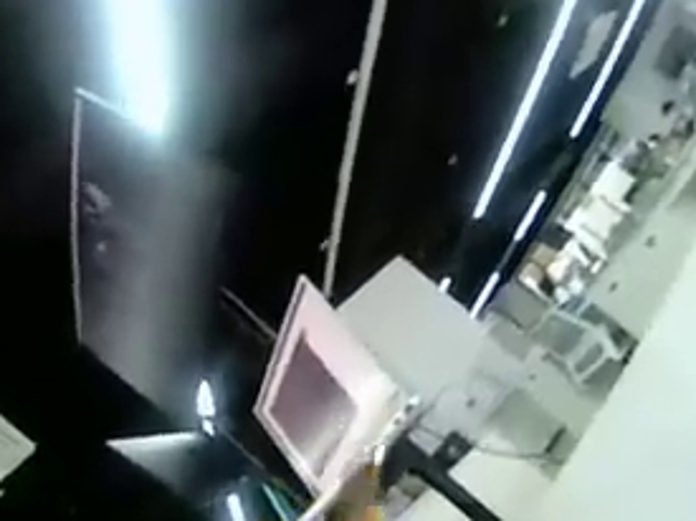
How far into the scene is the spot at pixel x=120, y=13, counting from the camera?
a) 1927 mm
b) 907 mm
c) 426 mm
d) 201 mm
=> a
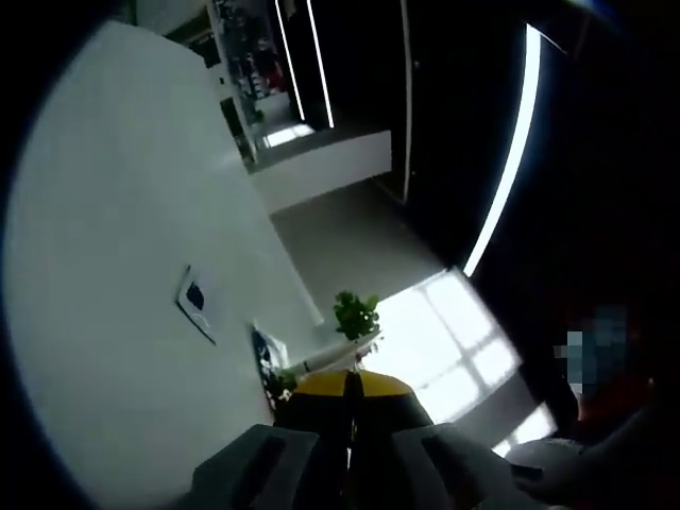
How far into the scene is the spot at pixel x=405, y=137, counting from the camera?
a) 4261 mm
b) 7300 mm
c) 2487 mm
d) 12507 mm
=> c
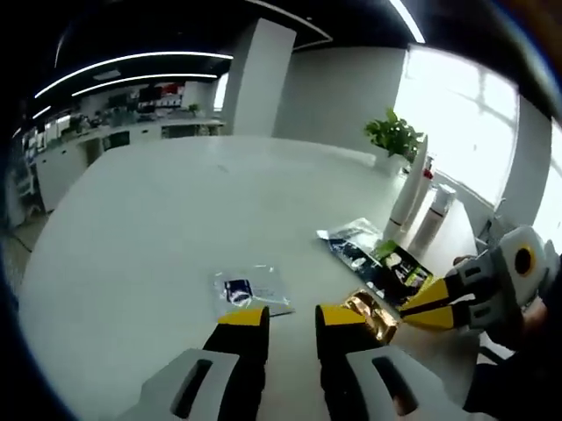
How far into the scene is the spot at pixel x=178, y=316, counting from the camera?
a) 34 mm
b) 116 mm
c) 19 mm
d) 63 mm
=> b
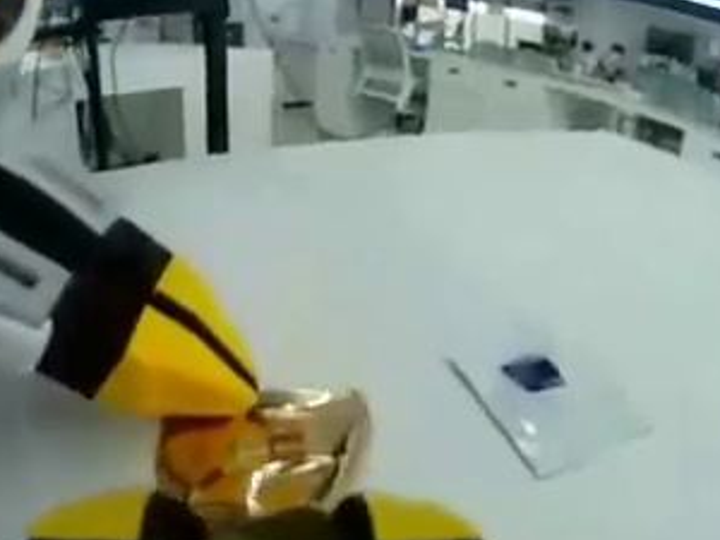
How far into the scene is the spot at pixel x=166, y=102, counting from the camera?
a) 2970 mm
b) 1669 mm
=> b
